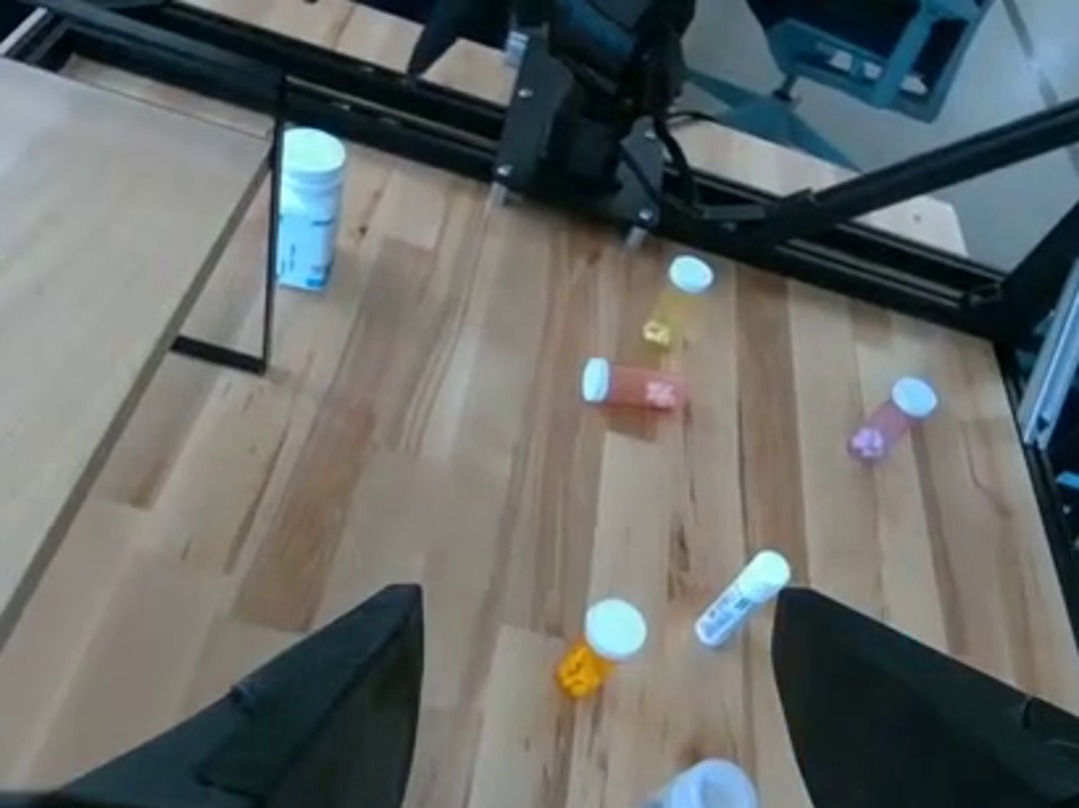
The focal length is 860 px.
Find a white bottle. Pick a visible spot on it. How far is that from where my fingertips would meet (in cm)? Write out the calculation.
Where the fingertips would meet: pixel (616, 630), depth: about 11.0 cm
White bottle: pixel (311, 153), depth: about 46.8 cm
Forward = object depth - fingertip depth = 46.8 - 11.0 = 35.8 cm
Right of the fingertips: about -13.5 cm
Down from the fingertips: about -19.9 cm
Straight-line distance = sqrt(forward^2 + right^2 + down^2) = sqrt(35.8^2 + (-13.5)^2 + (-19.9)^2) = 43.1 cm
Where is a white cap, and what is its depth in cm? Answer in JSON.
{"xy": [617, 630], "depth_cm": 37.7}
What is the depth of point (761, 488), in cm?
53.2
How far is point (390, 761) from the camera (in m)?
0.088
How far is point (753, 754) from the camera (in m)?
0.427
